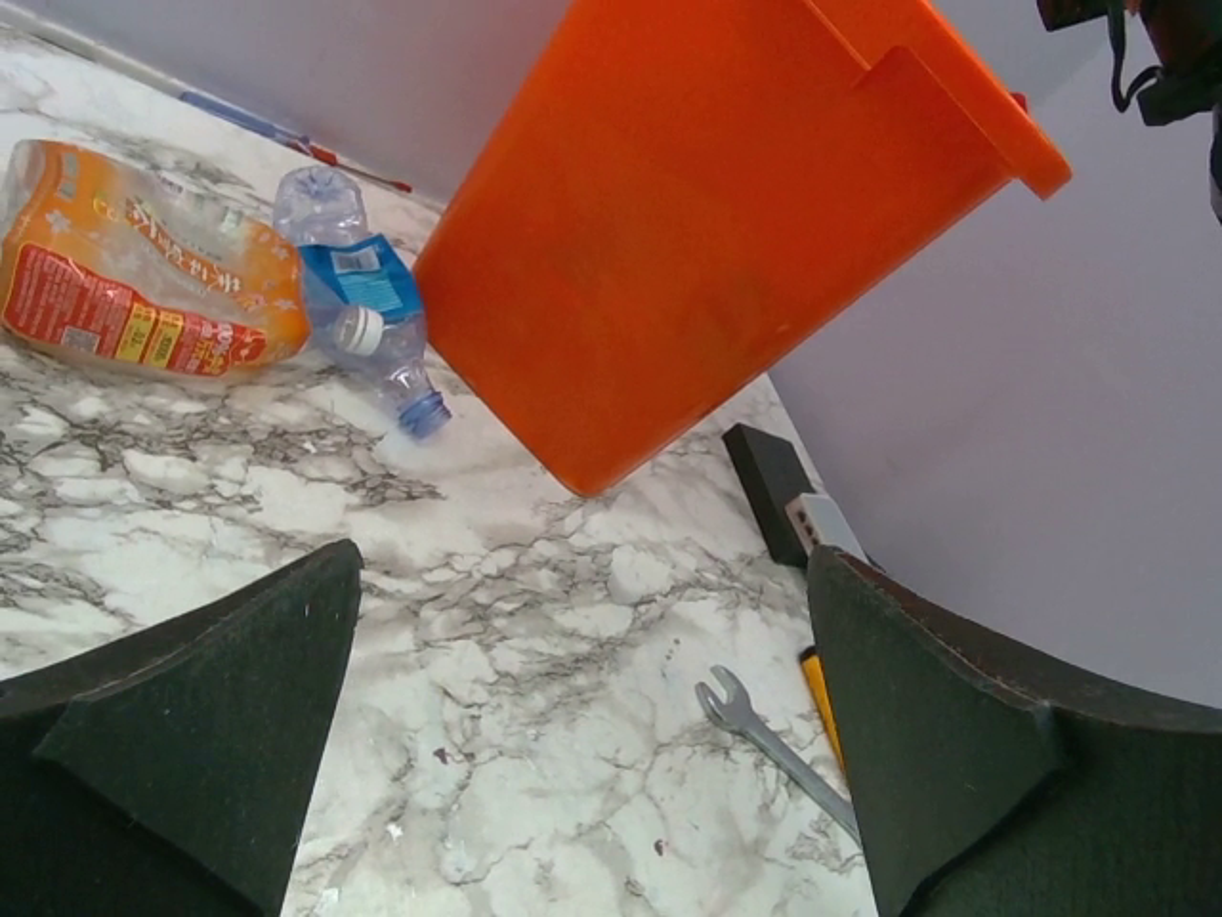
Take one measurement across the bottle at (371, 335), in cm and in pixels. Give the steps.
Physical span ≈ 19.3 cm
Endpoints: (314, 166), (403, 428)
Apparent span = √((403 − 314)² + (428 − 166)²) = 277 px
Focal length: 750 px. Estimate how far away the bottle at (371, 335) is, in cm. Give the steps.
Depth = focal length × physical span / apparent span = 750 × 19.3 / 277 = 52.3 cm
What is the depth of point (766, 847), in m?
0.508
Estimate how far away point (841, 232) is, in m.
0.425
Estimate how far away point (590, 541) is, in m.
0.573
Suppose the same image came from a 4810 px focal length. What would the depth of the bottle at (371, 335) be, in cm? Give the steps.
Depth = focal length × physical span / apparent span = 4810 × 19.3 / 277 = 335.1 cm
